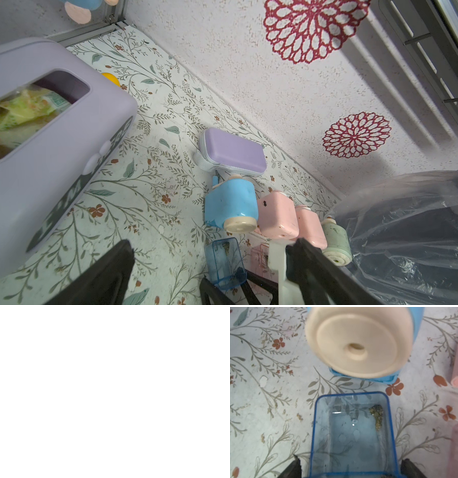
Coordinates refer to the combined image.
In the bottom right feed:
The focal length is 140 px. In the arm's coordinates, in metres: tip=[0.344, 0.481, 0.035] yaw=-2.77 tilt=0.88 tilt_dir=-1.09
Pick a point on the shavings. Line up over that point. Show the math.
Shavings: pixel (377, 415)
Where the gripper would land: (353, 468)
Error right in the image ≈ 0.020 m
Error up in the image ≈ 0.037 m
Image right, in the arm's axes = (cos(yaw), sin(yaw)) = (cos(-2.77), sin(-2.77)) = (-0.932, -0.363)
Image up, in the arm's axes = (-sin(yaw), cos(yaw)) = (0.363, -0.932)
Move = error right * image right + error up * image up = 0.020 * (-0.932, -0.363) + 0.037 * (0.363, -0.932) = (-0.005, -0.042) m
Target = tip + move = (0.344, 0.481) + (-0.005, -0.042) = (0.339, 0.439) m
Distance to move = sqrt((-0.005)^2 + (-0.042)^2) = 0.042 m
Lined up already (within 0.02 m)? 0.042 >= 0.02, so no
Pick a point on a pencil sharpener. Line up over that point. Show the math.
Pencil sharpener: pixel (360, 315)
Where the gripper would land: (353, 468)
Error right in the image ≈ 0.011 m
Error up in the image ≈ 0.053 m
Image right, in the arm's axes = (cos(yaw), sin(yaw)) = (cos(-2.77), sin(-2.77)) = (-0.932, -0.363)
Image up, in the arm's axes = (-sin(yaw), cos(yaw)) = (0.363, -0.932)
Move = error right * image right + error up * image up = 0.011 * (-0.932, -0.363) + 0.053 * (0.363, -0.932) = (0.009, -0.053) m
Target = tip + move = (0.344, 0.481) + (0.009, -0.053) = (0.353, 0.428) m
Distance to move = sqrt(0.009^2 + (-0.053)^2) = 0.054 m
Lined up already (within 0.02 m)? 0.054 >= 0.02, so no
